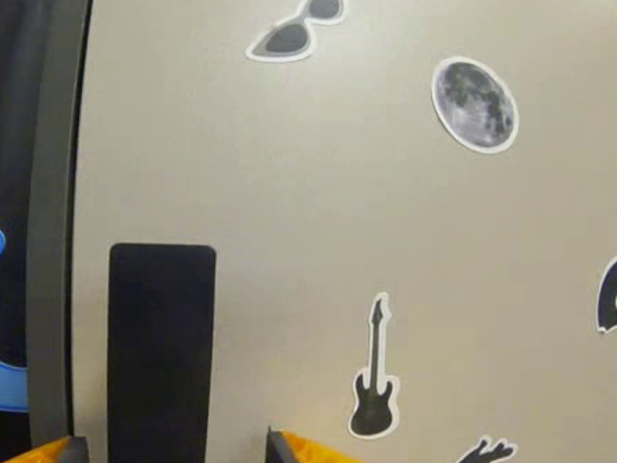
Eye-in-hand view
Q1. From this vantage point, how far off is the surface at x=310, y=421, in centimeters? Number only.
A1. 15.6

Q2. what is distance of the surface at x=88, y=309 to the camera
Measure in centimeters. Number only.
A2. 13.6

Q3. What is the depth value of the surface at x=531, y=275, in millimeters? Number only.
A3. 186

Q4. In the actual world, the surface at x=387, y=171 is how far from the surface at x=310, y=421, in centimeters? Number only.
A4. 11.0

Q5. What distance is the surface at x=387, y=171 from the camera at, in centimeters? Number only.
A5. 17.0

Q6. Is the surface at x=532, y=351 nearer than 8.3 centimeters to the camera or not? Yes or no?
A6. no

